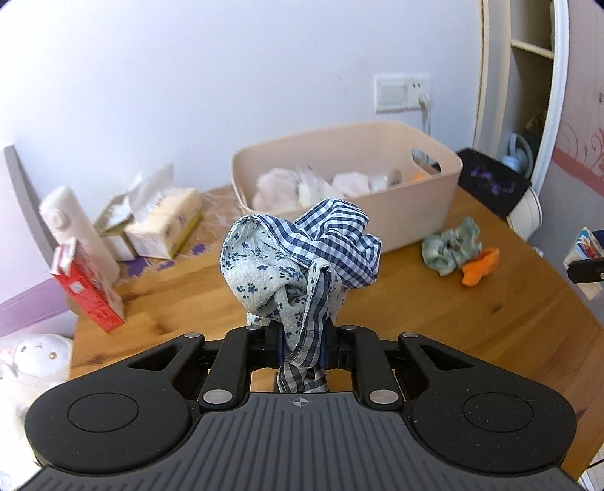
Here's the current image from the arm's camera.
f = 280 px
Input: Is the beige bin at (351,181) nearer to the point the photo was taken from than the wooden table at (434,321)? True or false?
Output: False
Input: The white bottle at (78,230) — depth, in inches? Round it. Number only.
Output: 12
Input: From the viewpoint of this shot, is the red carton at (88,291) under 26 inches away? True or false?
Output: True
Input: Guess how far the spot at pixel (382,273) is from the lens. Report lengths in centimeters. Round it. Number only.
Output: 35
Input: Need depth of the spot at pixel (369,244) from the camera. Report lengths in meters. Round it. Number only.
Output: 0.15
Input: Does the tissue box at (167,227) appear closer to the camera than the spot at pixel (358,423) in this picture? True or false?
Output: False
